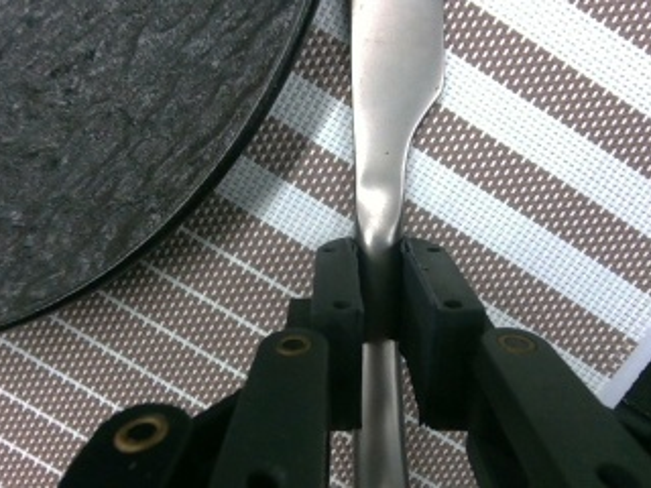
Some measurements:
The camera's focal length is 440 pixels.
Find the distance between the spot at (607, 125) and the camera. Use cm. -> about 10.3 cm
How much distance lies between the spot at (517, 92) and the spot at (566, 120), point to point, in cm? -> about 1.4 cm
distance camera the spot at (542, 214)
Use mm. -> about 107 mm
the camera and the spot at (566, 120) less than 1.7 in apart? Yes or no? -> no
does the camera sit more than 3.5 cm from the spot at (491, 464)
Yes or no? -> yes
